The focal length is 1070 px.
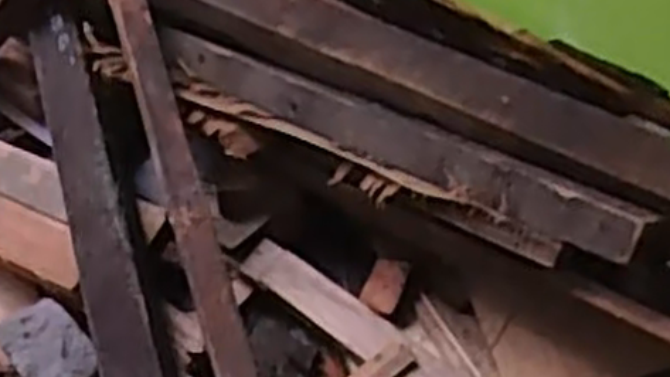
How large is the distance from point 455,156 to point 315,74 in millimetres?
181

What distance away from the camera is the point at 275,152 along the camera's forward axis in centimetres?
106.0

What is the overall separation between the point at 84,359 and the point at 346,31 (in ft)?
1.32

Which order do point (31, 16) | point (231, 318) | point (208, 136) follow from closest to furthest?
1. point (231, 318)
2. point (208, 136)
3. point (31, 16)

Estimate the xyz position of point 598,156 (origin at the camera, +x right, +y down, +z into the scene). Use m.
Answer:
(0.220, -0.026, 0.944)

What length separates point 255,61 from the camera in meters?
1.08

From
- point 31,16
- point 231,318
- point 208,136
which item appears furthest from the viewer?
point 31,16

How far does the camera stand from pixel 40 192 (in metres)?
1.09

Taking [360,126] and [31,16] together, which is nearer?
[360,126]

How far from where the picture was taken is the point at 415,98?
1.01 meters

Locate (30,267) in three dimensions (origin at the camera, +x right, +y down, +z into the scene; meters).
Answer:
(-0.303, 0.078, 1.041)

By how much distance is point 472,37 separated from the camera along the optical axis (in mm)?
1153

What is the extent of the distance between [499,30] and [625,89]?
0.14 m

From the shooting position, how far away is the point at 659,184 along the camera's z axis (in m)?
0.93

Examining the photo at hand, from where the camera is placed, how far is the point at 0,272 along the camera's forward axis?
3.706 ft

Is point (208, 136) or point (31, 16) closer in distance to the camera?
point (208, 136)

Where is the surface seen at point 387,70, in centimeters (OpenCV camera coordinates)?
(4.7, -11.0, 102.1)

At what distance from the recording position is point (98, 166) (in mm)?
1031

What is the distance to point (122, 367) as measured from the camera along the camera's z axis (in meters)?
0.92

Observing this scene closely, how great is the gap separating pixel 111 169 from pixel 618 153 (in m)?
0.46

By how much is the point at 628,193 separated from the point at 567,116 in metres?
0.09

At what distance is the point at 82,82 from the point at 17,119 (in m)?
0.19

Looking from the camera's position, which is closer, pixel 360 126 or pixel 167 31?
pixel 360 126
